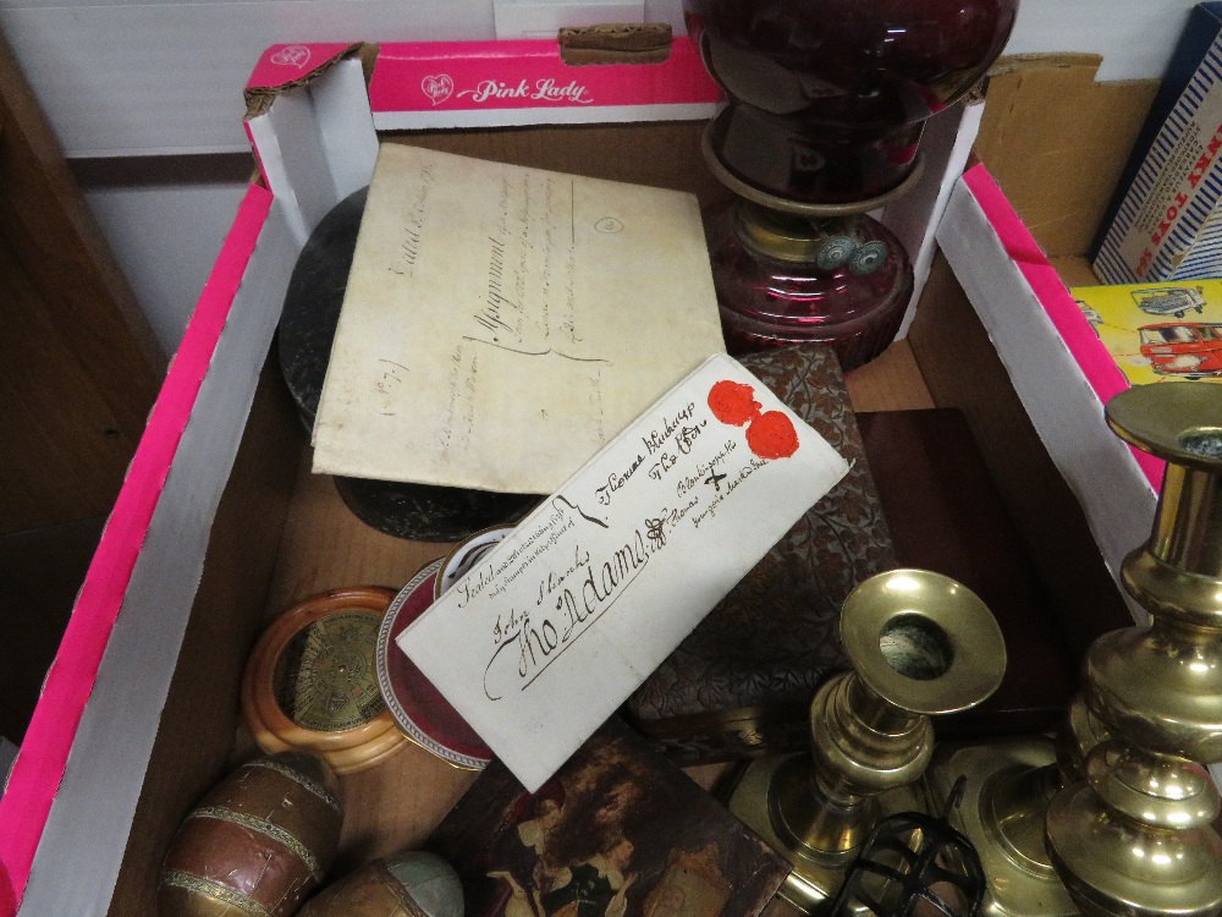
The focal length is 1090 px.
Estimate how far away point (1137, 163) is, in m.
0.844
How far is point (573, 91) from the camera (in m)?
0.678
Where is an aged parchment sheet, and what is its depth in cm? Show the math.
Position in the image: (508, 323)
Edge pixels: (318, 411), (703, 235)
Size in the image = √((703 - 318)² + (411 - 235)²) = 423 px
Physical size ≈ 23.4 cm
Depth = focal length × physical size / size in the image = 1090 × 23.4 / 423 = 60.3 cm
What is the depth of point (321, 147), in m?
0.691
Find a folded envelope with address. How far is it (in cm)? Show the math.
Position in the image: (618, 564)
Edge pixels: (464, 718), (783, 406)
Size in the image = √((783 - 464)² + (718 - 406)²) = 446 px
Physical size ≈ 21.9 cm
Depth = focal length × physical size / size in the image = 1090 × 21.9 / 446 = 53.5 cm
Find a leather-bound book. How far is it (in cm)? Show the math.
Position in the image: (775, 600)
Edge pixels: (709, 762), (834, 355)
Size in the image = √((834 - 709)² + (762 - 355)²) = 426 px
Physical size ≈ 21.2 cm
Depth = focal length × physical size / size in the image = 1090 × 21.2 / 426 = 54.2 cm
